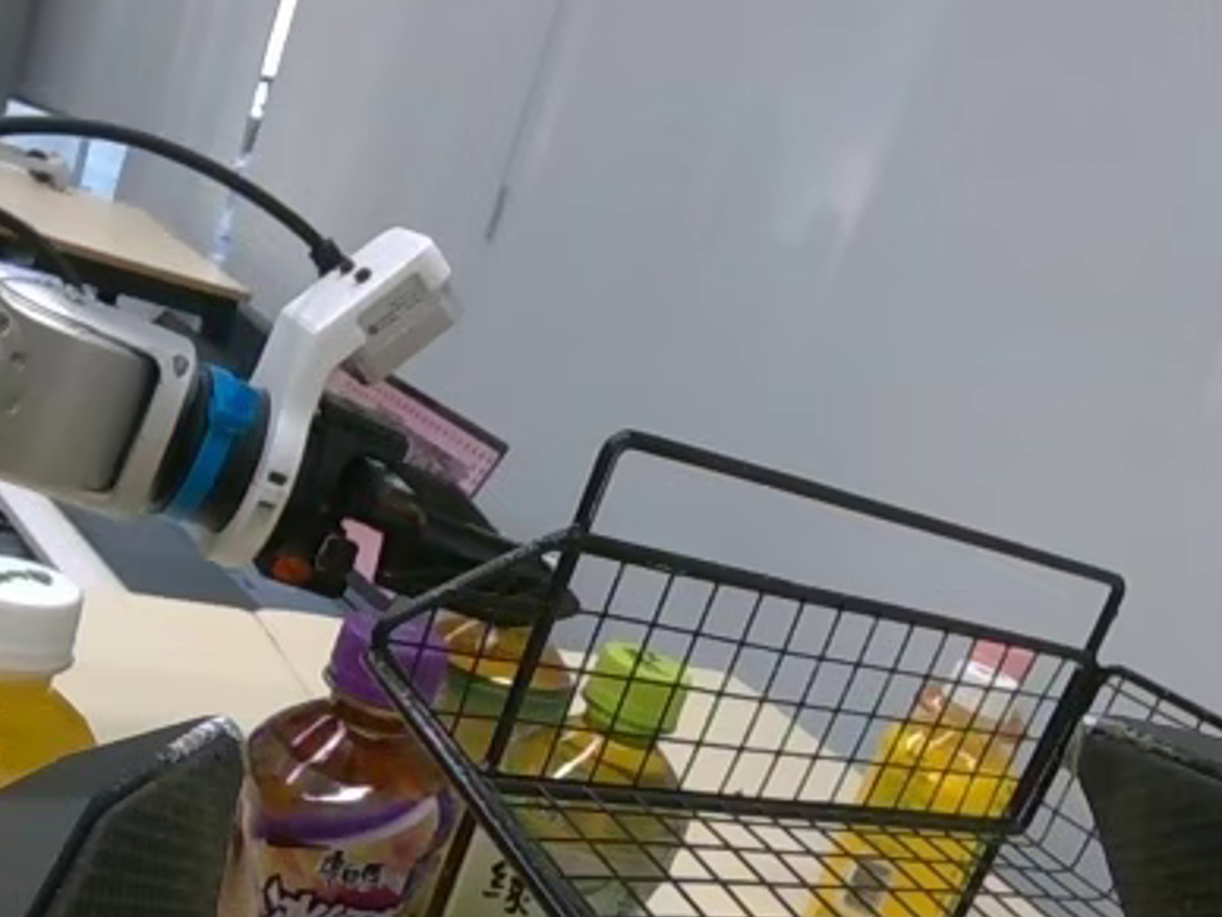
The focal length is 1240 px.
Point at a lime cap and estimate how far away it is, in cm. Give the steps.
Location: (634, 691)
Edges: (589, 674), (678, 706)
Size in the image = √((678 − 589)² + (706 − 674)²) = 95 px
True size ≈ 2.8 cm
Depth = focal length × true size / size in the image = 1240 × 2.8 / 95 = 36.5 cm
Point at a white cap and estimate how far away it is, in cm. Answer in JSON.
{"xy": [4, 619], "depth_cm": 25.8}
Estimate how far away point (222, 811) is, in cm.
9.6
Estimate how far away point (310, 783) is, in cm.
31.4
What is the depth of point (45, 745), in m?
0.272
